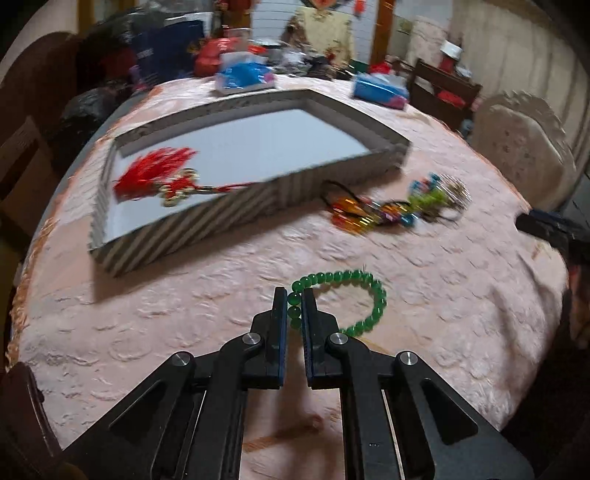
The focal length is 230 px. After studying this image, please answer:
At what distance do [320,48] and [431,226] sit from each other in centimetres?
308.6

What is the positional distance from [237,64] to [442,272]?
560 mm

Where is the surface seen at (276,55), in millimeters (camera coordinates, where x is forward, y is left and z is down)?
(623, 56, -679)

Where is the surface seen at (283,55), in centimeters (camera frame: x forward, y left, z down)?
(58.5, 3.0, -63.8)

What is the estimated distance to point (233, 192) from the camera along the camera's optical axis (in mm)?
148

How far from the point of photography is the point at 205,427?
4.1 centimetres

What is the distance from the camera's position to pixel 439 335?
126 millimetres

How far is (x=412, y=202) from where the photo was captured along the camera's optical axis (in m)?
0.20

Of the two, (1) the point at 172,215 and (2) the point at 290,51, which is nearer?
(1) the point at 172,215

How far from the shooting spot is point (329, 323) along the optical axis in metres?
0.09

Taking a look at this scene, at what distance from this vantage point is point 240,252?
16.4cm

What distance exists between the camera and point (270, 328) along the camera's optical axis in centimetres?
8.8

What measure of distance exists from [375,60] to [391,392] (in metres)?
3.82

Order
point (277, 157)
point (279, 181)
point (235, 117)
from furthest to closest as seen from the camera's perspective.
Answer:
point (235, 117), point (277, 157), point (279, 181)

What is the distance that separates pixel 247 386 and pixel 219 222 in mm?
122

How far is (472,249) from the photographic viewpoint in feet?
0.58

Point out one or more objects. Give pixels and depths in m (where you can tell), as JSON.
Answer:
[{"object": "striped tray", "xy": [192, 229], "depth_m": 0.151}, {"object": "green bead bracelet", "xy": [354, 299]}, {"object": "red tassel", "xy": [159, 174], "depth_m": 0.220}]

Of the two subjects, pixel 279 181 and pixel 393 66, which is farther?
pixel 393 66
